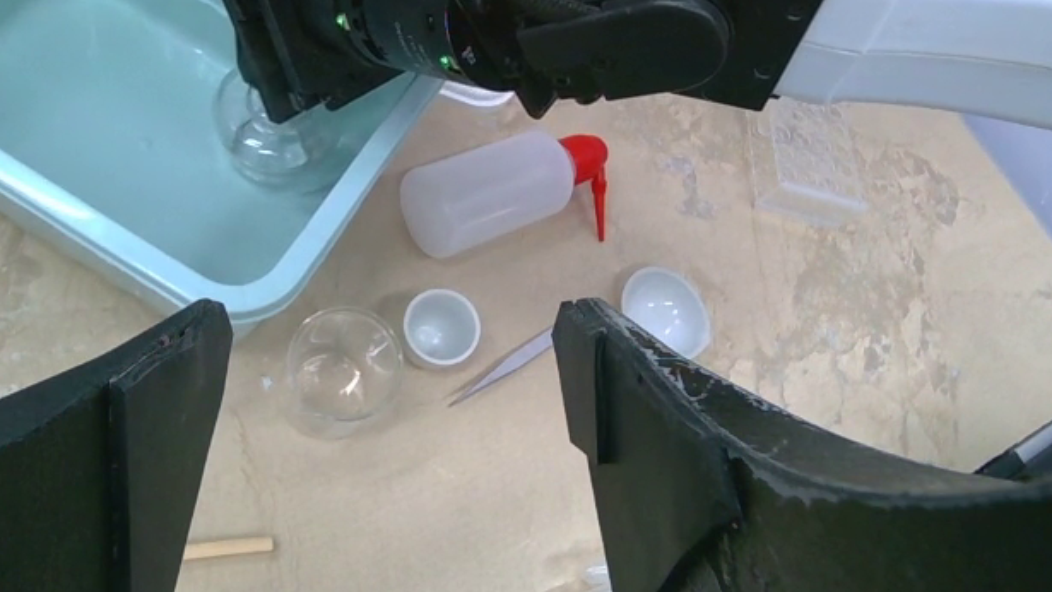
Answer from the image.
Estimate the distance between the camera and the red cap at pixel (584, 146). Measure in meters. 0.505 meters
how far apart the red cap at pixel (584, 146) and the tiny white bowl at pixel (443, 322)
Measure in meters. 0.163 meters
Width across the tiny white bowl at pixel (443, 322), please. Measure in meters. 0.043 meters
